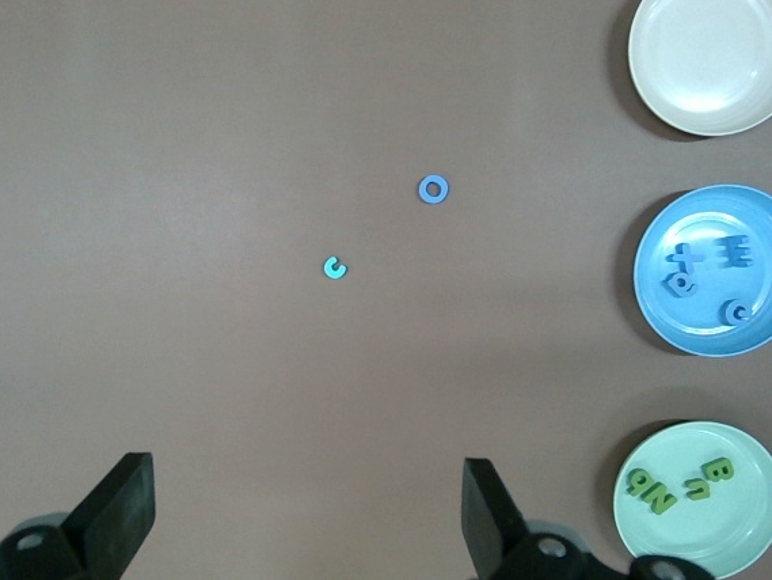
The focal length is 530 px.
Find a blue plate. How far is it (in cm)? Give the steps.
Pixel: (704, 257)
Edges: (702, 189), (702, 355)
Size in pixels = 355 - 189 = 166 px
True size: about 19.2 cm
Depth = focal length * true size / size in pixels = 530 * 19.2 / 166 = 61.3 cm
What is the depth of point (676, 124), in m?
0.593
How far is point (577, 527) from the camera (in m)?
0.650
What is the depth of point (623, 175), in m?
0.616
